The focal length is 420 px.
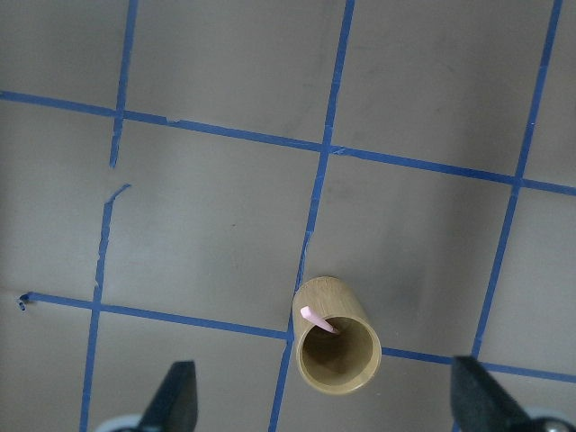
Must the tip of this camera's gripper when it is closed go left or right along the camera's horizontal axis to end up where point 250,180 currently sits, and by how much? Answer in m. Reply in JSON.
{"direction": "left", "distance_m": 0.059}

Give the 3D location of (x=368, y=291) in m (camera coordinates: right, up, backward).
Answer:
(0.098, -0.094, -0.524)

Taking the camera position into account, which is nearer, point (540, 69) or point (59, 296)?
point (540, 69)

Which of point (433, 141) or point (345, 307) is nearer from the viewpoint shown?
point (345, 307)

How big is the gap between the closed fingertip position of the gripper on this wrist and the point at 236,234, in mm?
362

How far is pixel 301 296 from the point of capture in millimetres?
493

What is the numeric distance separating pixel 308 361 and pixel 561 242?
349mm

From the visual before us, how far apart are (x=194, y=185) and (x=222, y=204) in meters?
0.040

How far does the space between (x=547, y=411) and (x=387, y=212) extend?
349 millimetres

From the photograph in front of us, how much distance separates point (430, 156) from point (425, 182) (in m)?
0.032

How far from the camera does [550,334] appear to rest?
1.756ft

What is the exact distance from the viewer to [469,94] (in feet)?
1.612

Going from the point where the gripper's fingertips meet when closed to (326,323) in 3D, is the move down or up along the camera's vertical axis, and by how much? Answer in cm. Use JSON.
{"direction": "down", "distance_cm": 4.5}

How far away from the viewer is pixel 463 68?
0.487 meters

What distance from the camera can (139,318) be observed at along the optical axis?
52.6 cm

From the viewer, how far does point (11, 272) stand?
1.692 feet

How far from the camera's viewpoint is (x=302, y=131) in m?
0.495

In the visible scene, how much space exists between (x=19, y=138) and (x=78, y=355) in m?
0.278

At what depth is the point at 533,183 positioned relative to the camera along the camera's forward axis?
1.664 ft

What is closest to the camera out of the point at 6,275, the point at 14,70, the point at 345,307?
the point at 345,307

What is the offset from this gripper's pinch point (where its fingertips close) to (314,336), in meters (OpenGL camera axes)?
(0.019, -0.091, -0.358)

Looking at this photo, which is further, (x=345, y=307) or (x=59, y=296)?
(x=59, y=296)

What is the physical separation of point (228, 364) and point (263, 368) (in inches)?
1.78

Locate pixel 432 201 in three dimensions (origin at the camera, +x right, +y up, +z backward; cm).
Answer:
(17.3, 1.8, -50.9)

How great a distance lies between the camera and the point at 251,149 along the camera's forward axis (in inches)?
19.57

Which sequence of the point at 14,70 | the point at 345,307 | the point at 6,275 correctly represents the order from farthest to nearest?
the point at 6,275
the point at 14,70
the point at 345,307

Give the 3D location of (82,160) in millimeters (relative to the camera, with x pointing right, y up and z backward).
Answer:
(-247, 66, -497)
